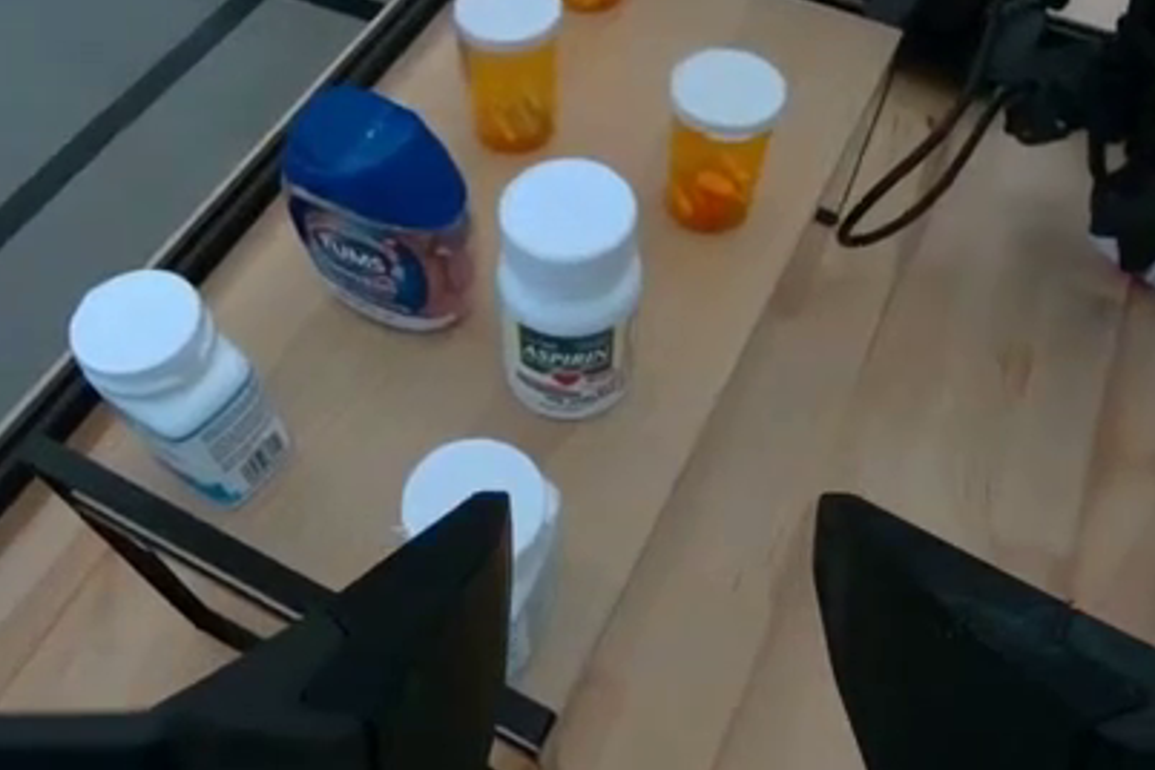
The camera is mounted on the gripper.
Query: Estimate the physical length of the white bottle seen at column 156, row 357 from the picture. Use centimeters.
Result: 8.6
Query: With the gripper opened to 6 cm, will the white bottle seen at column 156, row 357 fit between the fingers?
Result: yes
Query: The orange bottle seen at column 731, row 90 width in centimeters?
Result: 3.7
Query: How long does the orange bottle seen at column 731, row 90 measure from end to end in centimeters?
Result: 7.3
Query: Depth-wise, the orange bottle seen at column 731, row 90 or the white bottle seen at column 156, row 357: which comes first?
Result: white bottle
